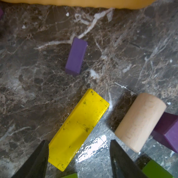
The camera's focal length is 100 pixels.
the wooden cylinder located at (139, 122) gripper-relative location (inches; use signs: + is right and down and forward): [+2.6, -0.3, +0.7]
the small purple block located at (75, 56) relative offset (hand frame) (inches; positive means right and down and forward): [-0.1, -2.8, +1.5]
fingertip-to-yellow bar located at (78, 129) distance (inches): 0.8
